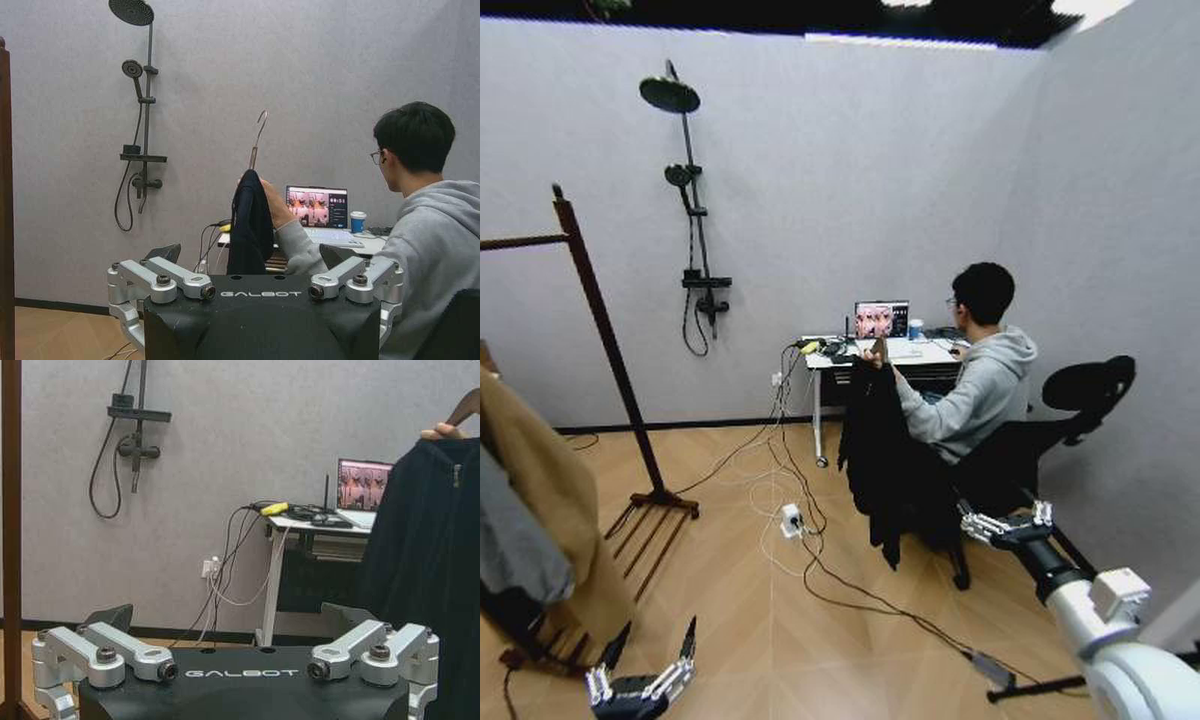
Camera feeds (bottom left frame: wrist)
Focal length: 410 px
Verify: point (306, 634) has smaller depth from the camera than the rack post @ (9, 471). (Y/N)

N

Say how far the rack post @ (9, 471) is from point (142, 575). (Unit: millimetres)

~1007 millimetres

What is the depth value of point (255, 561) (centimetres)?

~202.7 centimetres

